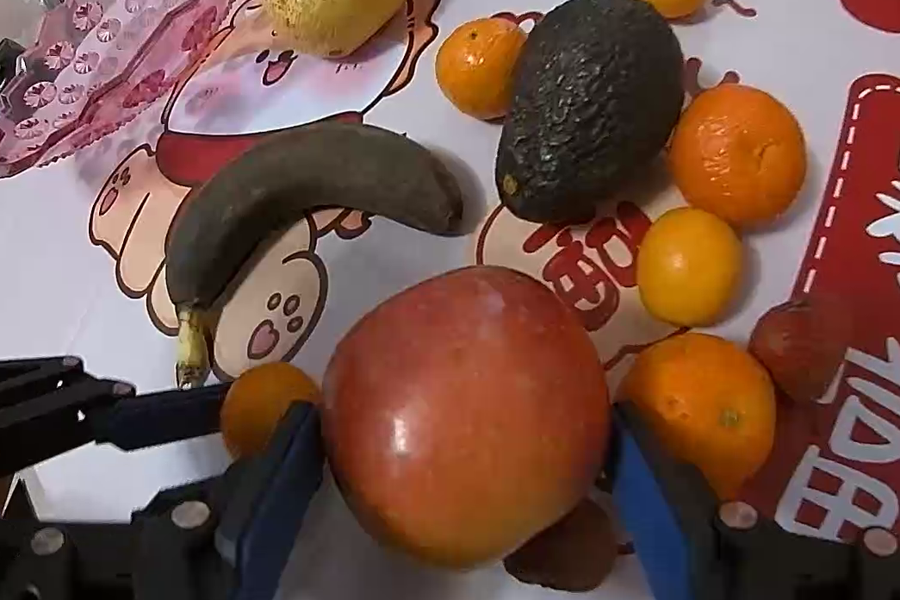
First claim: the dark avocado located at column 597, row 88 is not nearer the camera than the red apple located at column 462, row 399. Second claim: the red apple located at column 462, row 399 is not nearer the camera than the dark avocado located at column 597, row 88. Which is mistaken, the second claim or the first claim?
The second claim.
Sweeping your eyes across from the left edge, would the dark avocado located at column 597, row 88 be seen before or after the midpoint?
After.
If the camera's near clipping plane were pushed steadily outward, which of the red apple located at column 462, row 399 or the blackened banana located at column 367, row 170 would get clipped first?
The red apple.
If this photo were rotated 90 degrees counterclockwise, would the blackened banana located at column 367, row 170 be above or below the dark avocado located at column 597, row 88?
Below.
If the image is covered over from the top downward, is the red apple located at column 462, row 399 hidden before the blackened banana located at column 367, row 170?
No.
If you slide a card upward over the picture from the bottom, which of the red apple located at column 462, row 399 or the blackened banana located at column 367, row 170 disappears sooner?
The red apple.
